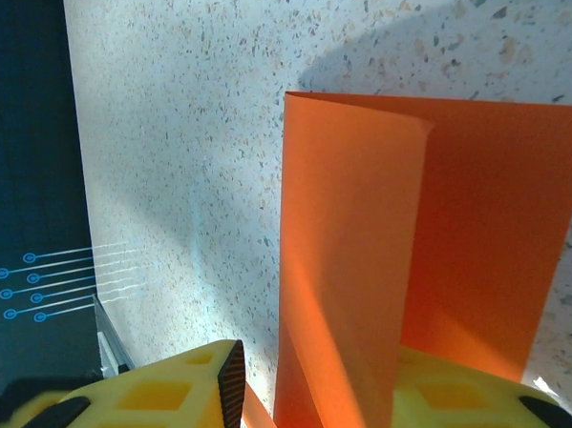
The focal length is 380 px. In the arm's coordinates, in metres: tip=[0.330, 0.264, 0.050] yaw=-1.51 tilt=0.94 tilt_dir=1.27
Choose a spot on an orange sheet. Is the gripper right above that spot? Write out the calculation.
Orange sheet: pixel (490, 205)
Where the gripper would land: (396, 317)
Error right in the picture ≈ 0.025 m
Error up in the picture ≈ 0.038 m
Picture right, in the arm's axes = (cos(yaw), sin(yaw)) = (cos(-1.51), sin(-1.51)) = (0.061, -0.998)
Picture up, in the arm's axes = (-sin(yaw), cos(yaw)) = (0.998, 0.061)
Move = error right × picture right + error up × picture up = 0.025 × (0.061, -0.998) + 0.038 × (0.998, 0.061) = (0.039, -0.023) m
Goal = tip + move = (0.330, 0.264) + (0.039, -0.023) = (0.369, 0.241) m
Length of the move = √(0.039² + (-0.023)²) = 0.045 m
Lined up (within 0.02 m)? 0.045 ≥ 0.02, so no
